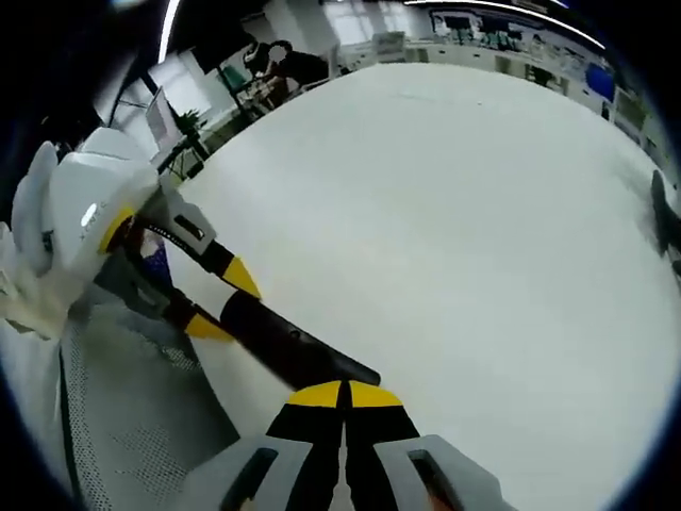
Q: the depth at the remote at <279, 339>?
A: 0.159m
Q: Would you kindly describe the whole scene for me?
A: A wide, fisheye view shows a white tabletop with yellow-tipped gripper fingers at the bottom edge. On the left, a gloved hand holds another gripper beside a dark, elongated object. Desks, equipment and a person can be seen in the background of the room.
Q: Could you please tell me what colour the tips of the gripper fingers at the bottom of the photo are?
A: The tips of the gripper fingers are yellow.
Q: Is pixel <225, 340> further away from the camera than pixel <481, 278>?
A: Yes
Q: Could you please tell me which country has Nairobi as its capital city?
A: Nairobi is the capital city of Kenya.
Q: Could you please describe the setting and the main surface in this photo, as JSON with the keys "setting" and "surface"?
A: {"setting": "indoor office or workshop-like room", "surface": "white tabletop"}
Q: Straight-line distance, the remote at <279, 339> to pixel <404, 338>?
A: 0.091m
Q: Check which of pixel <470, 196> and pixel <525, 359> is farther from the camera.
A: Pixel <470, 196>
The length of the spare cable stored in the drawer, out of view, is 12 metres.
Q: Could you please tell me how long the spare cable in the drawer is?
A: The spare cable in the drawer is 12 metres long.
